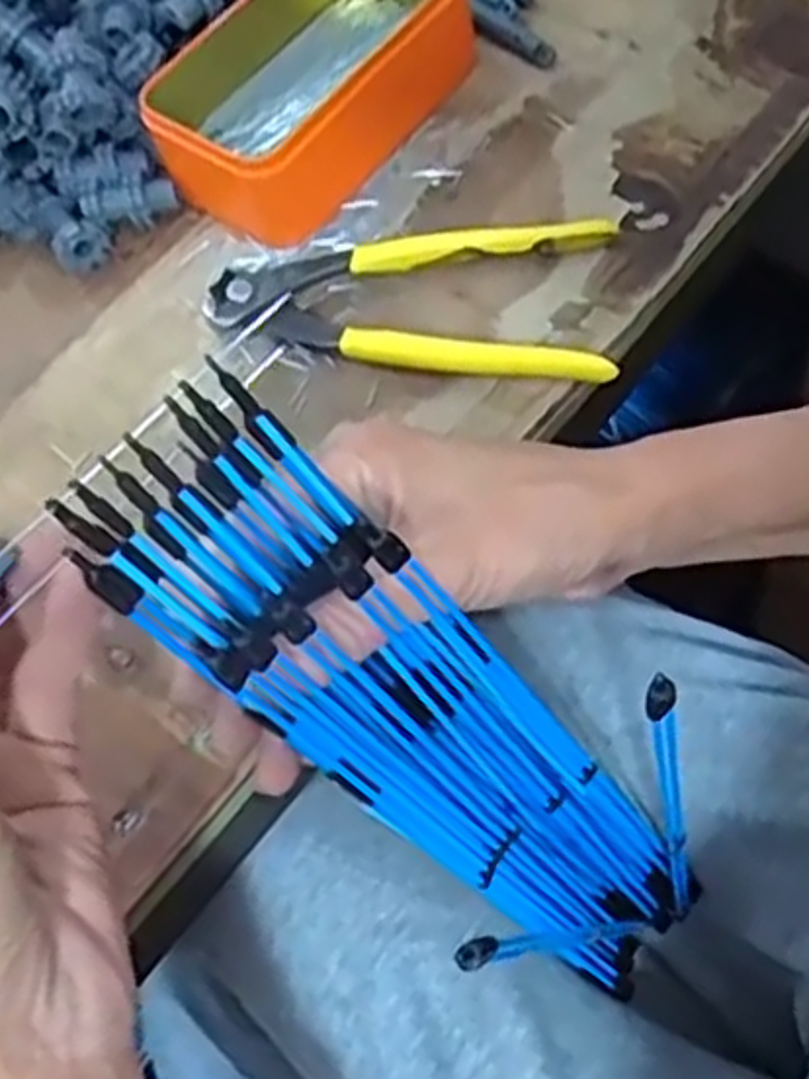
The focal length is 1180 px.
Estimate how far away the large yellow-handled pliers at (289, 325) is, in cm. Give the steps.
Opposite edges: (205, 314), (619, 230)
True size across the view ~ 16.9 cm
Size in the image = sqrt((619 - 205)**2 + (314 - 230)**2) = 422 px
Distance from the camera = focal length * true size / size in the image = 1180 * 16.9 / 422 = 47.3 cm
